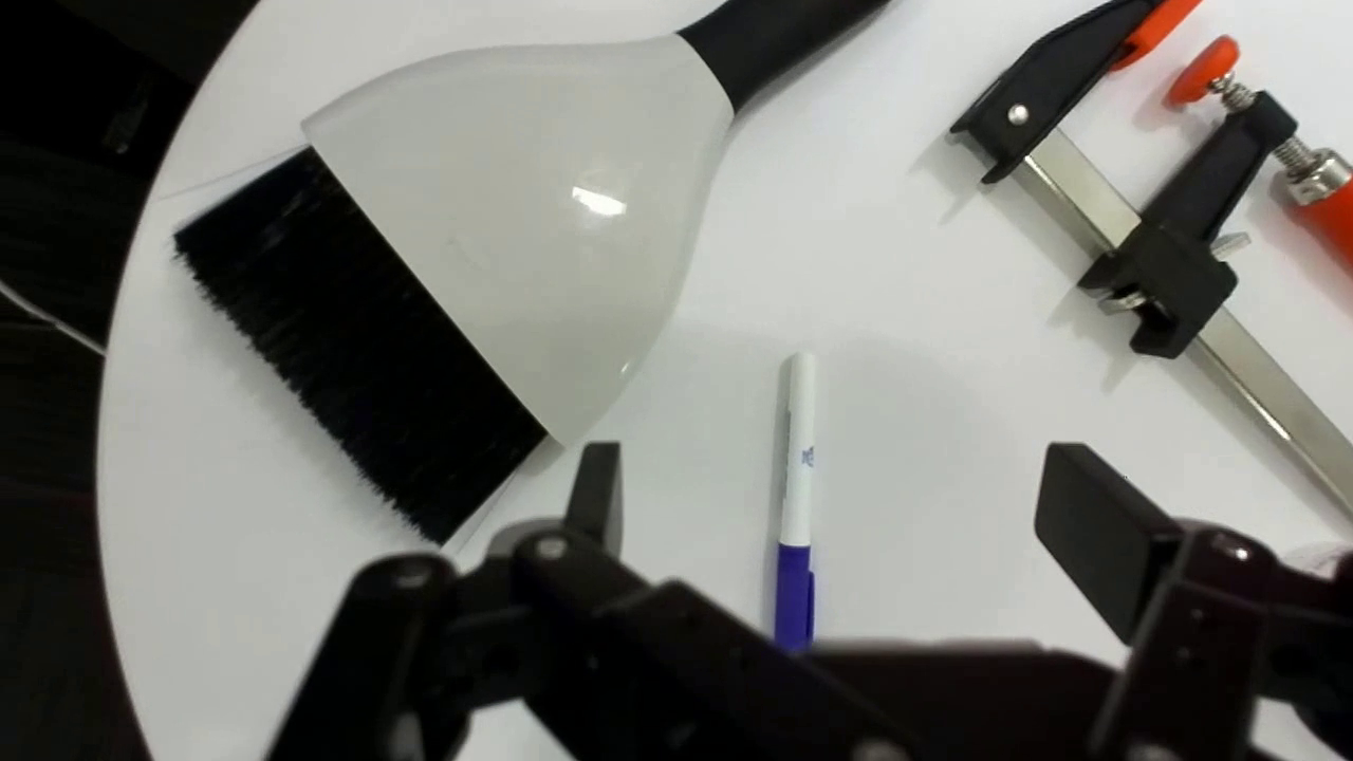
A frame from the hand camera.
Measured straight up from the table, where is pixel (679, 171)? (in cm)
1.6
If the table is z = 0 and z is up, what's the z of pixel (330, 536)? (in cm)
0.0
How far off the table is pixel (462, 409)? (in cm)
1.7
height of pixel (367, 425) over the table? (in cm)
1.9
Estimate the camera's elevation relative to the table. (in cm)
29.9
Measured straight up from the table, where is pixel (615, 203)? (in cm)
1.9
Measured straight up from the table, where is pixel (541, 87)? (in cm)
2.0
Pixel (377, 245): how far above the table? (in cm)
2.0
